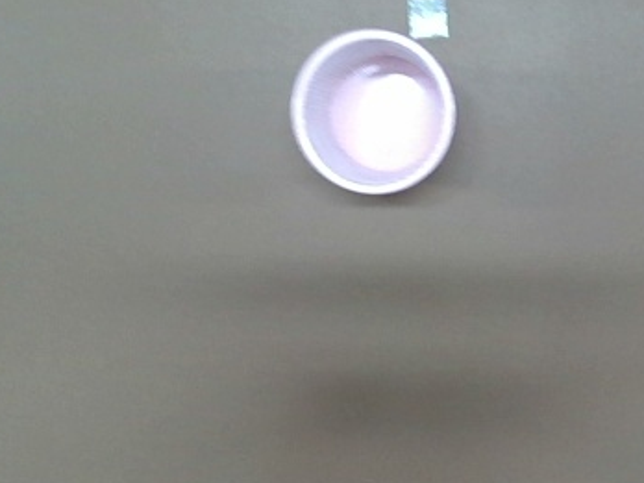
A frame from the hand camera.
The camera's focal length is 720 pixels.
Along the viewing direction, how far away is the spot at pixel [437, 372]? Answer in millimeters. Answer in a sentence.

The spot at pixel [437, 372] is at a depth of 523 millimeters.

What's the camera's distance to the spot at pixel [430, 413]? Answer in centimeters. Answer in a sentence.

Looking through the camera, the spot at pixel [430, 413] is about 52.8 centimeters away.

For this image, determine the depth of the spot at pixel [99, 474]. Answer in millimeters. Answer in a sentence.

Relative to the camera, the spot at pixel [99, 474] sits at a depth of 578 millimeters.

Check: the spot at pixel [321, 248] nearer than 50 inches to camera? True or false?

true

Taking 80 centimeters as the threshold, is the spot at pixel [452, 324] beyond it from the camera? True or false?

false

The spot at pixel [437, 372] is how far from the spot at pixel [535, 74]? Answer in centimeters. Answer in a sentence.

The spot at pixel [535, 74] and the spot at pixel [437, 372] sit about 22.3 centimeters from each other.

